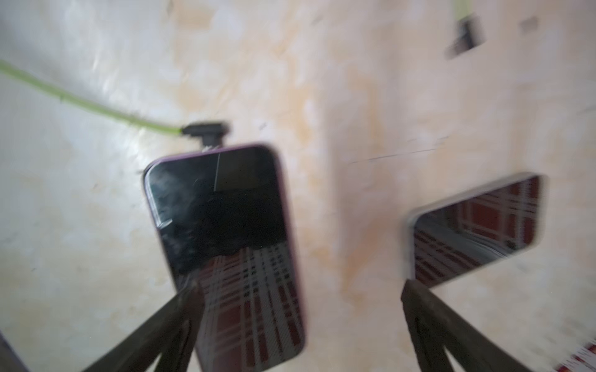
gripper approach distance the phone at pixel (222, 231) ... 0.041 metres
